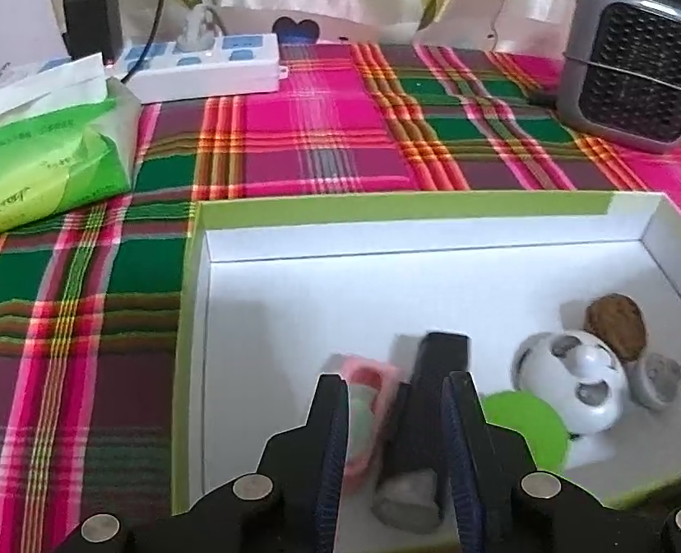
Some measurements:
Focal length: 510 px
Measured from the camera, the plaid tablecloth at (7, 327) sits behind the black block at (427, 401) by 4.3 centimeters.
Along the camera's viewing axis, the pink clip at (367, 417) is 15.6 centimeters out.
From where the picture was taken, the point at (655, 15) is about 27.3 centimeters away.
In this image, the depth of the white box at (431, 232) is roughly 23.4 centimeters.
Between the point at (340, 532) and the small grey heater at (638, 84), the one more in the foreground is the point at (340, 532).
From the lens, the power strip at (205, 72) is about 35.2 centimeters away.
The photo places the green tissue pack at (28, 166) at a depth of 23.7 centimeters.
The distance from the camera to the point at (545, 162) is 32.1 centimeters.
